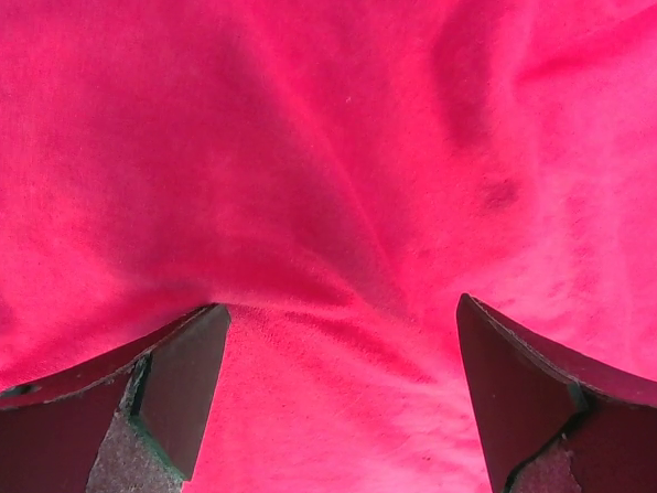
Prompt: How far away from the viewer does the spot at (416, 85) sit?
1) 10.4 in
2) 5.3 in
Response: 2

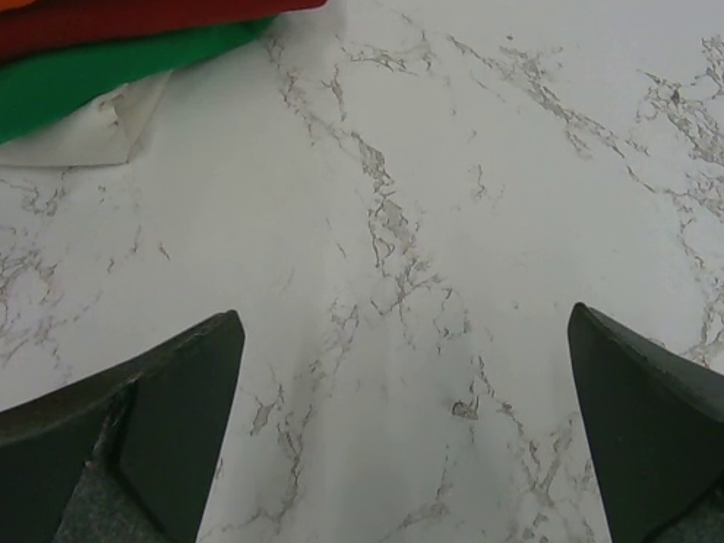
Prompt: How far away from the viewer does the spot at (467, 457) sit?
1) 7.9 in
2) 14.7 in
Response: 1

